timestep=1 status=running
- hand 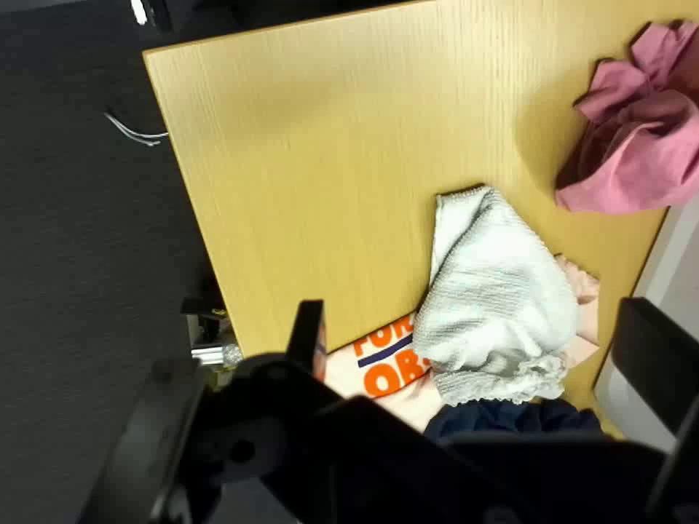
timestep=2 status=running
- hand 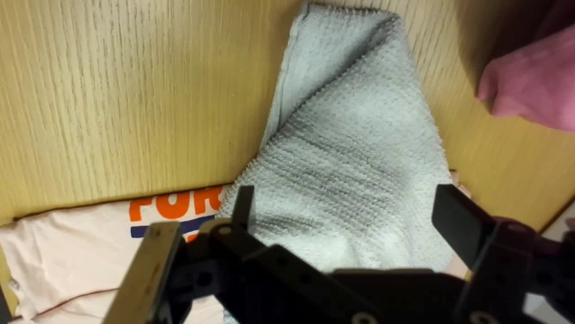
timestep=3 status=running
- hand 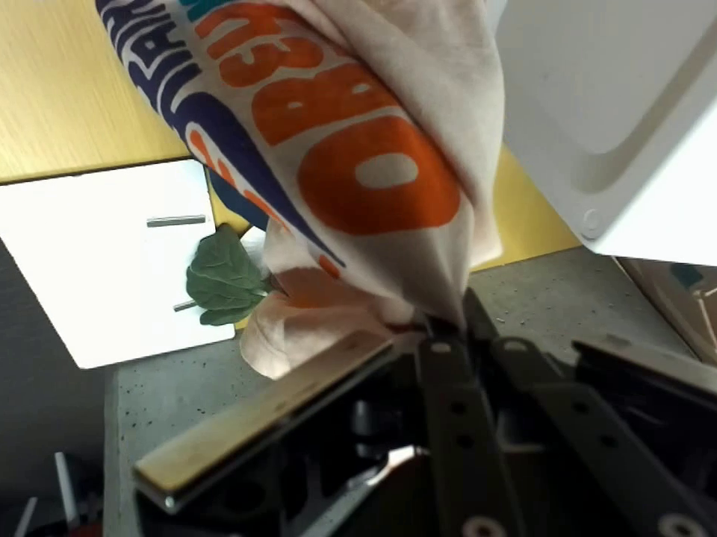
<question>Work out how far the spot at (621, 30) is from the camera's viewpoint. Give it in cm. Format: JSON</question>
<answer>{"estimate_cm": 33.9}</answer>
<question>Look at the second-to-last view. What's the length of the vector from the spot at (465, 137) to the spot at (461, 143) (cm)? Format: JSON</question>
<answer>{"estimate_cm": 0.6}</answer>
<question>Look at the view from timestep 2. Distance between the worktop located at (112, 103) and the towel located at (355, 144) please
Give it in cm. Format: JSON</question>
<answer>{"estimate_cm": 18.0}</answer>
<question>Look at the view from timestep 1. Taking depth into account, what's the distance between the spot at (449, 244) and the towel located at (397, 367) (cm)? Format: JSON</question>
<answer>{"estimate_cm": 17.3}</answer>
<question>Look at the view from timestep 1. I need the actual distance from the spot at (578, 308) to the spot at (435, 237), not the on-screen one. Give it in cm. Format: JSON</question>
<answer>{"estimate_cm": 23.9}</answer>
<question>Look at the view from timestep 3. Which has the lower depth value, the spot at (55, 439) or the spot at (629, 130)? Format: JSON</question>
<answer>{"estimate": "spot at (629, 130)"}</answer>
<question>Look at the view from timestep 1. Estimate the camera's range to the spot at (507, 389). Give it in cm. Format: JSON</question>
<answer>{"estimate_cm": 63.0}</answer>
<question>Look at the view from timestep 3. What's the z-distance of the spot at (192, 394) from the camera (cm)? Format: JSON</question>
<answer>{"estimate_cm": 68.5}</answer>
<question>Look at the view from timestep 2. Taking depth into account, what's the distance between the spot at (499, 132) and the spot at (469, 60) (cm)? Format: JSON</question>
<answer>{"estimate_cm": 7.5}</answer>
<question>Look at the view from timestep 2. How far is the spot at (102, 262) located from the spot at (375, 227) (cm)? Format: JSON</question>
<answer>{"estimate_cm": 24.9}</answer>
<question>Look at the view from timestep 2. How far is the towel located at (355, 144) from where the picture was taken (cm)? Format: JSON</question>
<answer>{"estimate_cm": 24.0}</answer>
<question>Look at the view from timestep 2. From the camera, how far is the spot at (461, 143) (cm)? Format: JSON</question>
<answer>{"estimate_cm": 28.4}</answer>
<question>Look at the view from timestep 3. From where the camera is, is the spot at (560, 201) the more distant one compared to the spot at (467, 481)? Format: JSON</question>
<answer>{"estimate": true}</answer>
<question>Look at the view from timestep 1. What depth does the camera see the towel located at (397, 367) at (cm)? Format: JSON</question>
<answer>{"estimate_cm": 66.1}</answer>
